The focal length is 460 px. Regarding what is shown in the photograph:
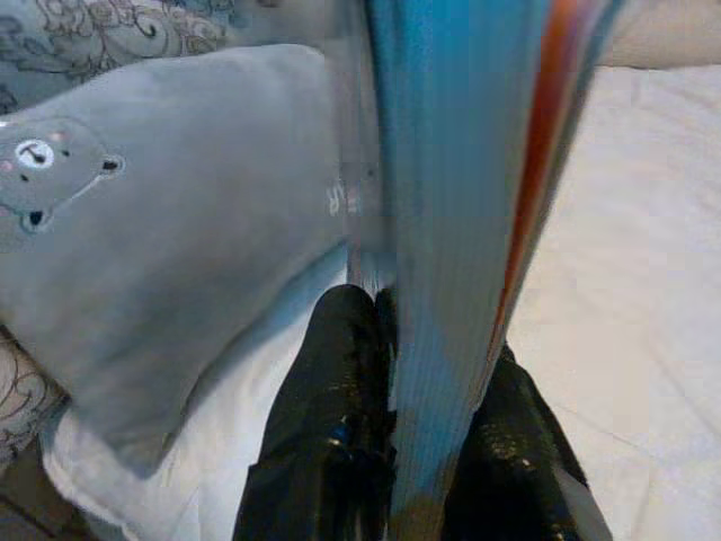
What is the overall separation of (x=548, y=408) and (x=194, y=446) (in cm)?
30.7

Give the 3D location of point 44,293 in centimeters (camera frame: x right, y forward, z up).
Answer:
(-18.9, 27.2, -1.6)

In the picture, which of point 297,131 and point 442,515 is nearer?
point 442,515

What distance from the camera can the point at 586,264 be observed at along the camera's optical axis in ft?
1.38

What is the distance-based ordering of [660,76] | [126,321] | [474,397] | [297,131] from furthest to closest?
[660,76], [297,131], [126,321], [474,397]

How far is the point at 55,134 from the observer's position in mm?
294

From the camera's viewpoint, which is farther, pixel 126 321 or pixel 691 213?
pixel 691 213

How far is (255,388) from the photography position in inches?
13.38

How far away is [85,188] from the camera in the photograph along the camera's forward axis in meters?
0.29

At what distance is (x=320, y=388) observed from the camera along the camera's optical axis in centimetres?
6.2

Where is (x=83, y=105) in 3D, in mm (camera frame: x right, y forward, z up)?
(-189, 310, 111)

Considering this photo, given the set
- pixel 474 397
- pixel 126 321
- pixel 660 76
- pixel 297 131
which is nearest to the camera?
pixel 474 397

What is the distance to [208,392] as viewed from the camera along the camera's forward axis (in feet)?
1.12

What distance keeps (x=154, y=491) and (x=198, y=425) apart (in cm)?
4.9

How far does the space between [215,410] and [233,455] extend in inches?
1.55

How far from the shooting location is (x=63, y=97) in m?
0.31

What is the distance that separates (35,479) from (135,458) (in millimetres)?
115

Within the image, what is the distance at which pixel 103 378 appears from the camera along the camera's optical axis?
28.0cm

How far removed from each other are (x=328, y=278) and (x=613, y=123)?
1.840 ft

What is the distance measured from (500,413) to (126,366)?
0.28 m

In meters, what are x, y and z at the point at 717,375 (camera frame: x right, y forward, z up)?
(0.244, 0.309, -0.074)

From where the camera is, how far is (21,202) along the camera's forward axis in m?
0.27

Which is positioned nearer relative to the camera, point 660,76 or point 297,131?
point 297,131
